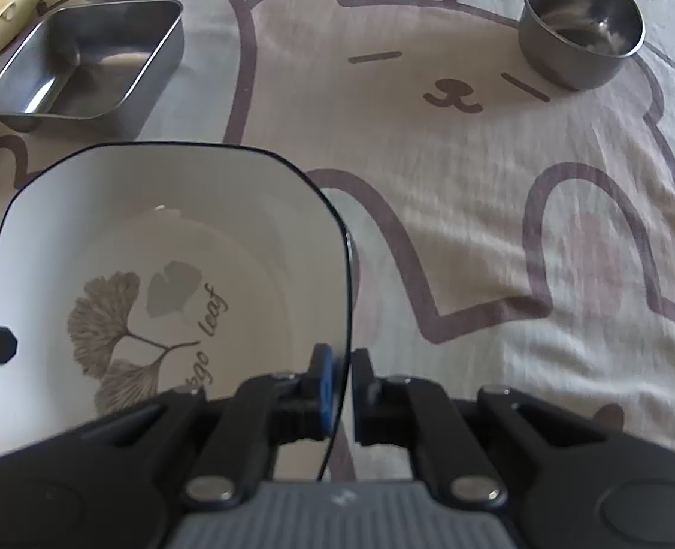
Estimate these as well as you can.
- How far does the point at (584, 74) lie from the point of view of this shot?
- 236 millimeters
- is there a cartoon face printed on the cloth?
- yes, the cloth has a simple cartoon animal face on it.
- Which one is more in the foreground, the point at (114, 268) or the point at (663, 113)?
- The point at (114, 268)
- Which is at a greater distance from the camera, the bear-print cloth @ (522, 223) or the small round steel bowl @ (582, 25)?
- The small round steel bowl
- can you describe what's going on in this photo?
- a dark two-fingered gripper is reaching over the rim of a white dish with a dark edge and a leaf design. the dish sits on a pale cloth printed with a cartoon animal, and two metal containers are near the top of the view.
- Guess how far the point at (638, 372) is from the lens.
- 192 millimeters
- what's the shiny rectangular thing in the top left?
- it's a metal tray with raised sides.
